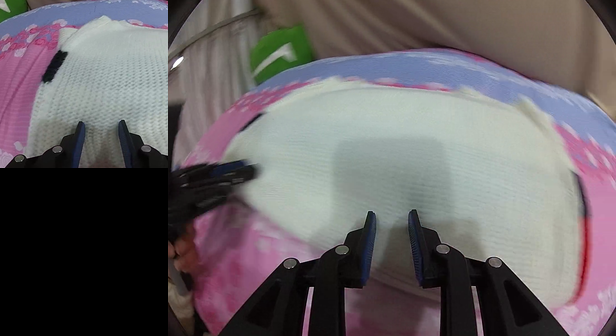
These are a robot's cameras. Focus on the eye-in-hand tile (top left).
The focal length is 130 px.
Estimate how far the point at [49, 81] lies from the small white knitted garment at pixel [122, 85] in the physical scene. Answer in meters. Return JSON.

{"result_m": 0.080}

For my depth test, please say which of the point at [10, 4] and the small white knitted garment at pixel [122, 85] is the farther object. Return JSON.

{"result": "point at [10, 4]"}

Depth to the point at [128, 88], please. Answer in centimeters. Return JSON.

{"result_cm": 13.1}

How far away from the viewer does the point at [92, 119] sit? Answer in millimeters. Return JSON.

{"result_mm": 119}

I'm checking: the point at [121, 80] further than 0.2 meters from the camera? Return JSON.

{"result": false}

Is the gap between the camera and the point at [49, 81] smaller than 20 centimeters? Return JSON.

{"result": true}

